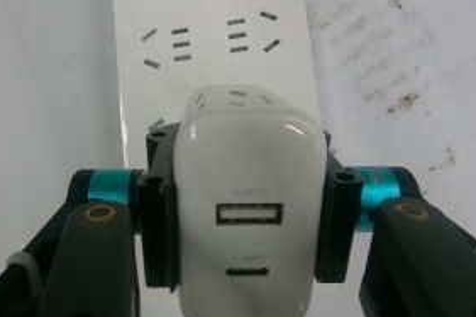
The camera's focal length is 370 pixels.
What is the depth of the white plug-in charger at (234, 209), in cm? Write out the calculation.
Actual size ≈ 3.3 cm
Opposite edges: (178, 209), (319, 209)
Size in pixels = 319 - 178 = 141 px
Distance = focal length · actual size / size in pixels = 370 · 3.3 / 141 = 8.7 cm
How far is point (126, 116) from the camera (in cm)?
16.5
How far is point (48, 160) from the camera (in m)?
0.20
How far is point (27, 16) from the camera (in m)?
0.21
